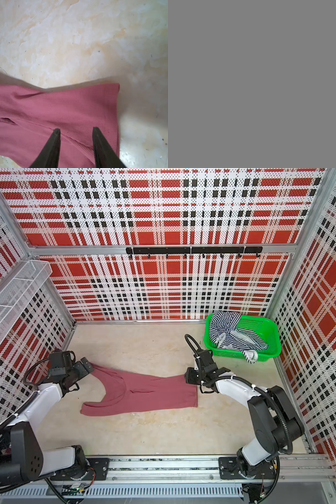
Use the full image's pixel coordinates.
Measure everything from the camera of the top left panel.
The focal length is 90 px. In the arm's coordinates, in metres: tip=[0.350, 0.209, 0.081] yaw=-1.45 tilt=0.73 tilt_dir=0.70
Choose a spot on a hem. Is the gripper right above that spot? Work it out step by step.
Hem: pixel (115, 110)
Spot straight below the gripper: (91, 120)
Offset right in the picture ≈ 0.035 m
Offset up in the picture ≈ 0.017 m
Picture right, in the arm's axes = (cos(yaw), sin(yaw)) = (cos(-1.45), sin(-1.45)) = (0.121, -0.993)
Picture up, in the arm's axes = (-sin(yaw), cos(yaw)) = (0.993, 0.121)
Move = offset right × picture right + offset up × picture up = 0.035 × (0.121, -0.993) + 0.017 × (0.993, 0.121) = (0.021, -0.033) m
Target = tip + move = (0.350, 0.209) + (0.021, -0.033) = (0.371, 0.176) m
Length of the move = √(0.021² + (-0.033)²) = 0.039 m
Lined up (within 0.02 m)? 0.039 ≥ 0.02, so no
